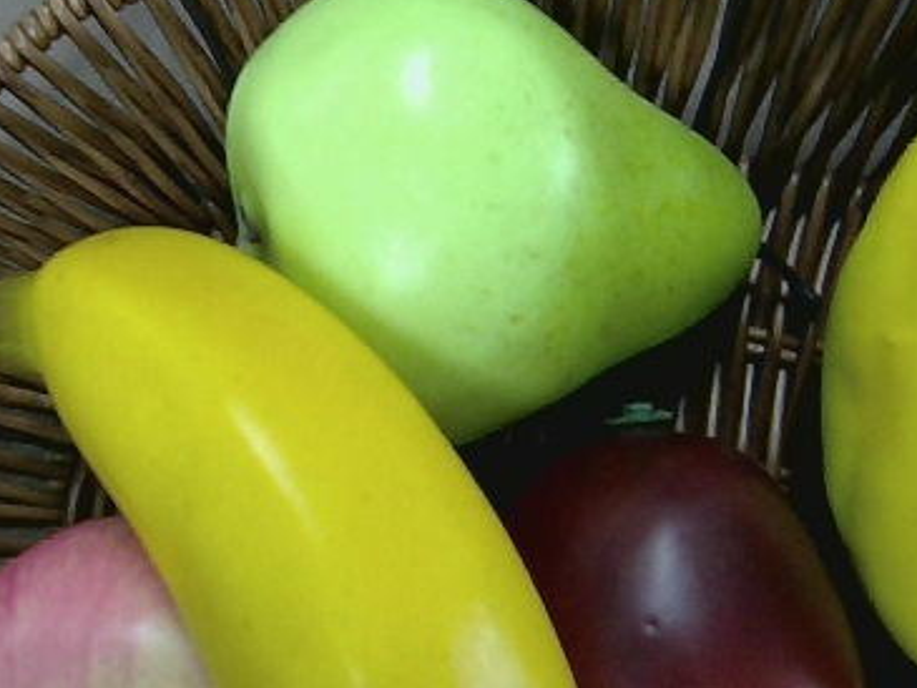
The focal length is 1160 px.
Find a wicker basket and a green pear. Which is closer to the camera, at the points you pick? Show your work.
Wicker basket: pixel (805, 33), depth ~ 19.7 cm
Green pear: pixel (440, 166), depth ~ 16.5 cm
Depths: 16.5 < 19.7
Answer: green pear
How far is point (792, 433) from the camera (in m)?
0.21
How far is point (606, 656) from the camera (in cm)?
16.5
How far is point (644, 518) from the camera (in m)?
0.17
